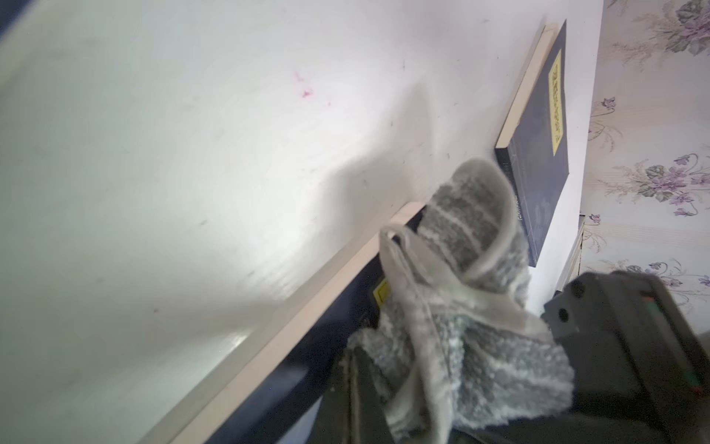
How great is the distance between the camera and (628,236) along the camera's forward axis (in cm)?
54.5

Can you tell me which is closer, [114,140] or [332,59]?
[114,140]

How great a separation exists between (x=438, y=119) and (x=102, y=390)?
15.9 cm

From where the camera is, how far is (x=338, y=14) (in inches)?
3.32

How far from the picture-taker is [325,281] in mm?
101

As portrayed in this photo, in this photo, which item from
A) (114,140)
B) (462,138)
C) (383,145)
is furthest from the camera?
(462,138)

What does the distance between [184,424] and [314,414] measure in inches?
1.59

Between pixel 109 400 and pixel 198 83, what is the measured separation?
0.256 ft

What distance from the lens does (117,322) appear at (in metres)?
0.061

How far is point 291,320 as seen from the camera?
0.087 meters

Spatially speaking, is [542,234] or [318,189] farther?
[542,234]

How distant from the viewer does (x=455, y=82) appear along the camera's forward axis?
5.57 inches

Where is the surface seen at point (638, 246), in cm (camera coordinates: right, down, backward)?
(62.7, 5.4, -54.2)

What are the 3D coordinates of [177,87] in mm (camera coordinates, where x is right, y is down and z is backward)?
(-43, -30, -60)

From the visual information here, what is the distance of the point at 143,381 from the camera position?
6.7cm

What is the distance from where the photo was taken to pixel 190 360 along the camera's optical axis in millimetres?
74
